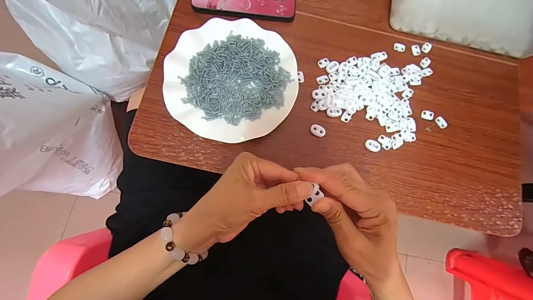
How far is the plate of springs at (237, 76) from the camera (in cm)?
32.9
